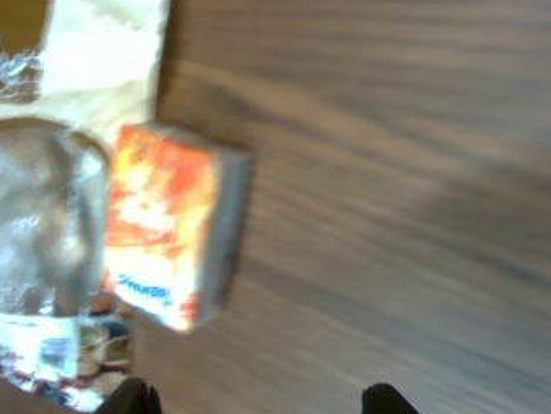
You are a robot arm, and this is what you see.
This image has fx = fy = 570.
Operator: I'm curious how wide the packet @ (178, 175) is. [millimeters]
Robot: The packet @ (178, 175): about 53 millimeters.
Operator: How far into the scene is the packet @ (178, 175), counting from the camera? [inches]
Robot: Roughly 8.4 inches from the viewpoint.
